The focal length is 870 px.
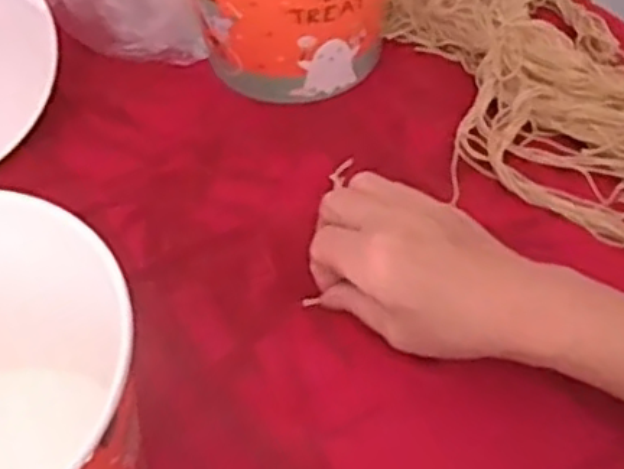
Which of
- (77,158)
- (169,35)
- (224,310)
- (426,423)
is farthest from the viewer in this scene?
(169,35)

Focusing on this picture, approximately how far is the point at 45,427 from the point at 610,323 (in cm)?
29.5

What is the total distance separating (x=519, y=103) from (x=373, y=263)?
0.624 feet

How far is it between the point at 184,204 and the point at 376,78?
0.17 m

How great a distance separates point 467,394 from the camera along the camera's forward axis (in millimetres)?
443

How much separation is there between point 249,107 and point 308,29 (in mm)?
78

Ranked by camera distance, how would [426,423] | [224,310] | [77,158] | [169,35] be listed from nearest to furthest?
[426,423], [224,310], [77,158], [169,35]

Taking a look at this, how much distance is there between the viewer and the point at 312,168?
555 millimetres

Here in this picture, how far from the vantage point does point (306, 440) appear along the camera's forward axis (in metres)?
0.44

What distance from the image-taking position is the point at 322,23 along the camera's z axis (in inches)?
21.35

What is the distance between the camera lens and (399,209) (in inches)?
18.19

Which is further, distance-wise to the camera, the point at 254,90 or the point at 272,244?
the point at 254,90

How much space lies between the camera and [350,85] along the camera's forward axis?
60.6cm

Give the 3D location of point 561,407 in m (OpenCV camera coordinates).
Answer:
(0.122, 0.084, 0.438)

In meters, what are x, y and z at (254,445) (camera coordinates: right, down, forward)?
(-0.028, 0.103, 0.443)

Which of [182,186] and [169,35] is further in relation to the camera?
[169,35]

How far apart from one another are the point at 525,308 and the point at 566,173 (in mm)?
159

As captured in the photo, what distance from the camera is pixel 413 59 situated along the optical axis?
623 millimetres

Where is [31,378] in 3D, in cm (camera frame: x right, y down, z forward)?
(-14.9, 7.6, 47.4)

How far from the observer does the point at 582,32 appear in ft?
2.05

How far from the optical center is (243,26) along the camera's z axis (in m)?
0.55

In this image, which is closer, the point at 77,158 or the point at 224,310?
the point at 224,310

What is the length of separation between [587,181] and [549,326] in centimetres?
16.2
